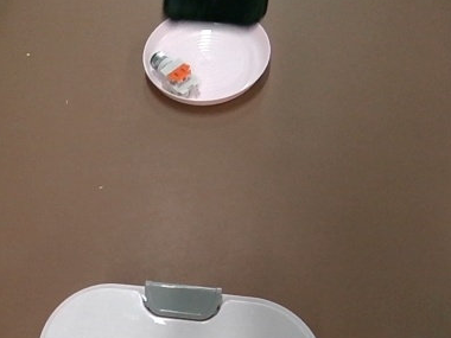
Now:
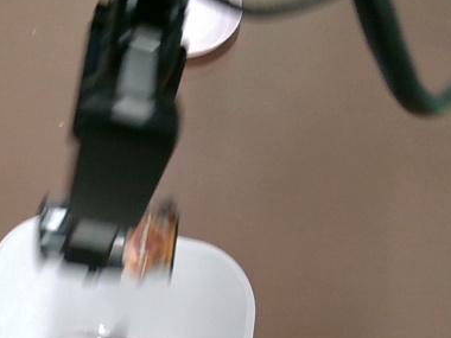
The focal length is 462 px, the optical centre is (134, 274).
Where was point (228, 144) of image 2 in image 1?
[274, 183]
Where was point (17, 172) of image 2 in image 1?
[62, 240]
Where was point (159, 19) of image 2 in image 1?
moved
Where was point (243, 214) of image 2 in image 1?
[300, 254]
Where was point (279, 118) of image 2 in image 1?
[325, 148]
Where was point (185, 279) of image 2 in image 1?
out of view
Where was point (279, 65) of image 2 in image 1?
[317, 95]
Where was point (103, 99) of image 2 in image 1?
moved
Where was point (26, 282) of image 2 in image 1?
out of view
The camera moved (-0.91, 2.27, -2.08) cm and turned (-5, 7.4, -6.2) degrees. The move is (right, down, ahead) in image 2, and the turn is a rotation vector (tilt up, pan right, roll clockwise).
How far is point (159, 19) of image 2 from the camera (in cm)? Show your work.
In image 1: it moved, so can't triangulate
Estimated depth ≈ 21.9 cm
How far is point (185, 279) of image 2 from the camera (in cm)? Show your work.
In image 1: out of view, so can't triangulate
Estimated depth ≈ 40.5 cm
